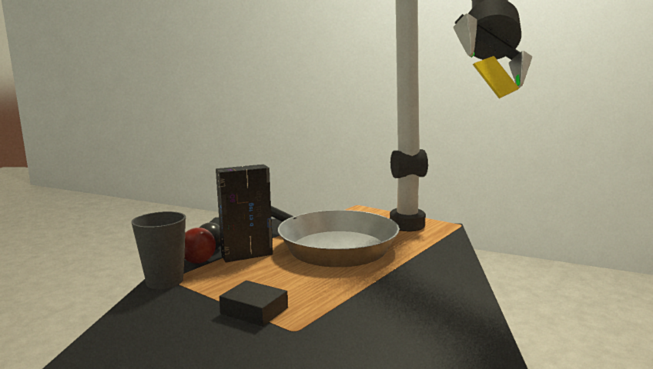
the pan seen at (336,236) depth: 1.054 metres.
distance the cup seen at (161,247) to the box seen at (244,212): 0.176 metres.
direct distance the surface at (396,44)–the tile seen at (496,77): 0.403 metres.
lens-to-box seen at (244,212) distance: 0.924 metres.
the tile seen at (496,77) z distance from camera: 0.691 metres.
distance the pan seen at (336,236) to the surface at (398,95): 0.330 metres.
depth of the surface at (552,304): 2.461 metres.
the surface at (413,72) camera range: 1.046 metres.
